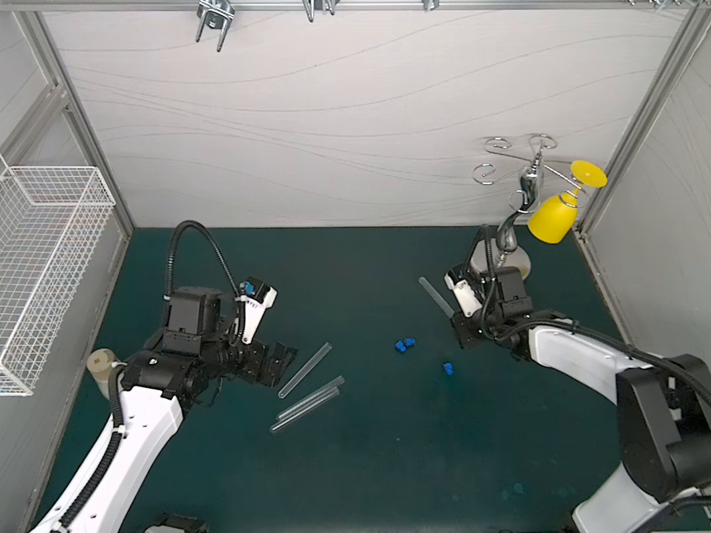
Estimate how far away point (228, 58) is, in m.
0.914
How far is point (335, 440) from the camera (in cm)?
89.2
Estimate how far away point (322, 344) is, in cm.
100.0
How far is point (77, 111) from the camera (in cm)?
98.1
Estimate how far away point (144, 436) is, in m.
0.488
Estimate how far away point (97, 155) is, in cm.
106.1
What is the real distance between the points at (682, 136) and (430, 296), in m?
0.581
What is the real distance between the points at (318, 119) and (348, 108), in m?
0.069
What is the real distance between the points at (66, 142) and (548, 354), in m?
0.992
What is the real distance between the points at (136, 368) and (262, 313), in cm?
20.7
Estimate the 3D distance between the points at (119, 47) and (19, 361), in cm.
62.6
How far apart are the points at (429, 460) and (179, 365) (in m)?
0.524
